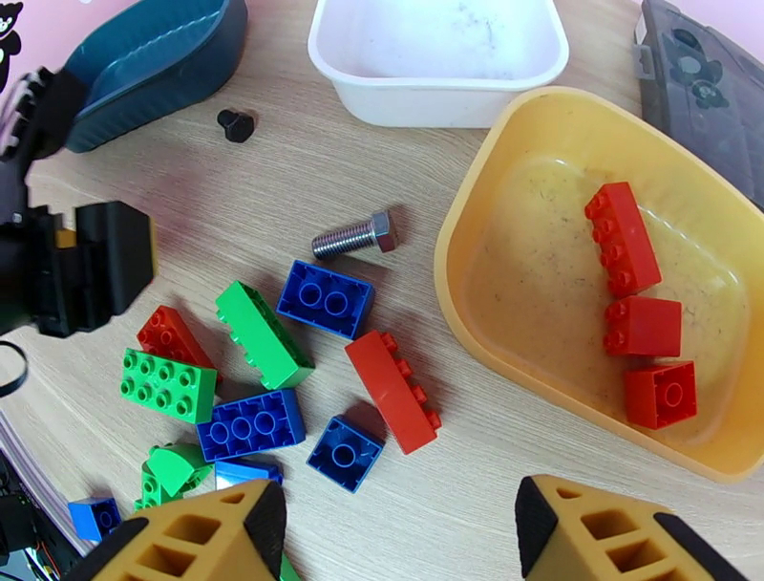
With pixel rows counted downward from the top edge, which has the smaller row number, the black screw at [235, 124] or the silver bolt at [356, 236]? The black screw
Were the black screw at [235, 124] moved across to the gripper's other side, would it appear left of the gripper in the image? No
